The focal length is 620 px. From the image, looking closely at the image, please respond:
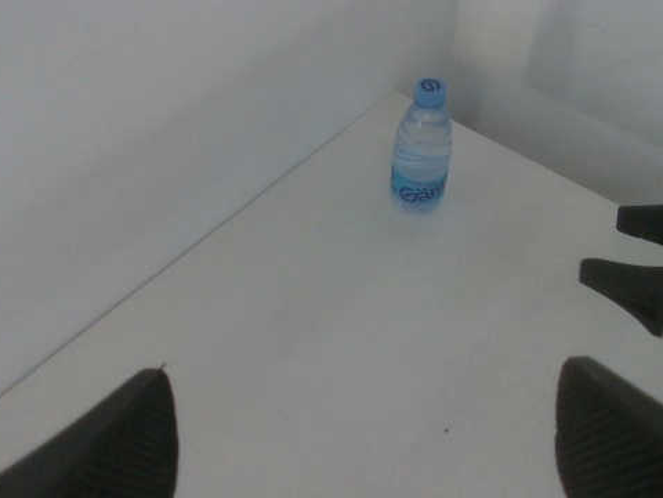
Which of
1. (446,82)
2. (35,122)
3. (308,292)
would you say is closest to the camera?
(35,122)

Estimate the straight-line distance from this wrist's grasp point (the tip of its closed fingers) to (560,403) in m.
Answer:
0.035

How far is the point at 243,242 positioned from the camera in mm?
719

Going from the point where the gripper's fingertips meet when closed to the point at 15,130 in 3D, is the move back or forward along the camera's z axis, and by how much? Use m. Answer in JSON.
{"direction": "forward", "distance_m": 0.360}

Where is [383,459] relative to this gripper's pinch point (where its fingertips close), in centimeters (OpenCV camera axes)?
(3.9, 15.9, 44.0)

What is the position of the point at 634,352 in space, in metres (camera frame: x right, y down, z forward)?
(0.302, 0.102, 0.615)

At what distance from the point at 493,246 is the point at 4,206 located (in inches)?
19.11

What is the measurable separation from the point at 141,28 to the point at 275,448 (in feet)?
1.241

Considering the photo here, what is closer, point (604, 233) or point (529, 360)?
point (529, 360)

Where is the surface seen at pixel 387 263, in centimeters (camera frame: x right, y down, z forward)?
(6.2, 1.6, 69.3)

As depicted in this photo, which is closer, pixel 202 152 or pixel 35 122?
pixel 35 122

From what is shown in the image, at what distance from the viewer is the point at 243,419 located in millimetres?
587

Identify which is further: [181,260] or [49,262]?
[181,260]

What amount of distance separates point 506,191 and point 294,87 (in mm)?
281

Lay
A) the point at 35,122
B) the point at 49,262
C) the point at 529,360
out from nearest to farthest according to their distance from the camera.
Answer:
the point at 35,122 < the point at 49,262 < the point at 529,360

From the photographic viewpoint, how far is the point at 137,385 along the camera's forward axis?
0.108 meters

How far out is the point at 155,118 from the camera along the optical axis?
57.7 centimetres

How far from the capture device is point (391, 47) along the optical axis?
82.3 centimetres

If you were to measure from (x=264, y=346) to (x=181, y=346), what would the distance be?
0.084 meters

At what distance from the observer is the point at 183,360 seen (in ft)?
2.063

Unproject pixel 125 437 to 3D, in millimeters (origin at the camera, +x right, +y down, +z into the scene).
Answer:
(-31, 28, 95)

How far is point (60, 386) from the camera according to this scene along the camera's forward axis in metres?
0.617

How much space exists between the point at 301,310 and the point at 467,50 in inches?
20.48

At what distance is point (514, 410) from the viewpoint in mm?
582

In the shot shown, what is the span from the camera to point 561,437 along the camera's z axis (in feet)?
0.376

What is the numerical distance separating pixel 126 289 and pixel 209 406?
6.45 inches

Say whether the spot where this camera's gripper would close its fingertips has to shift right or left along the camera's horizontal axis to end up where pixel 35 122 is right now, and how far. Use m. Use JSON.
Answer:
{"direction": "left", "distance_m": 0.233}
